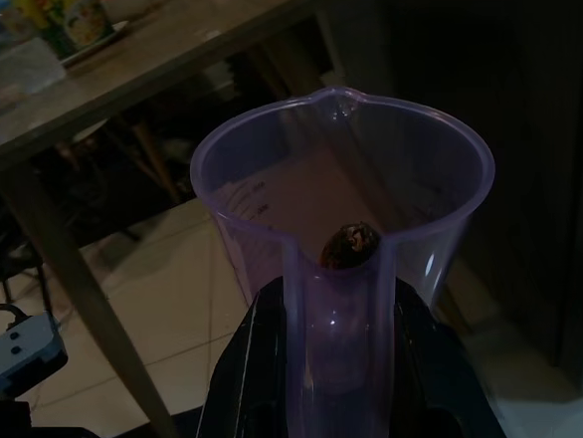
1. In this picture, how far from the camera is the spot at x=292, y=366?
approx. 7.8cm
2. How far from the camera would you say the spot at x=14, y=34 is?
approx. 55.3cm
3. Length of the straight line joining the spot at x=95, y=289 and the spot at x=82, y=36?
approx. 40.8cm
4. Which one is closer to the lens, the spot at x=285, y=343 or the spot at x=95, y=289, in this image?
the spot at x=285, y=343
